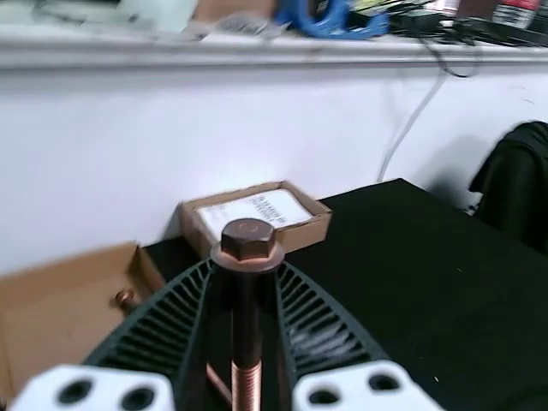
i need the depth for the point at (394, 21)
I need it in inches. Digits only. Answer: 30.7
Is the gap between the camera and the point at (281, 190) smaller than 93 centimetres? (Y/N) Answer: Y
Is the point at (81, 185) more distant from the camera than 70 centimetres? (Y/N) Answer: N
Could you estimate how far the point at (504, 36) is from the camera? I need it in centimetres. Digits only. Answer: 101.7
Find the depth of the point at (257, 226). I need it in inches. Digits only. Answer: 4.9
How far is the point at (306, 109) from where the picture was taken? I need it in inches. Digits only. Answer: 25.6
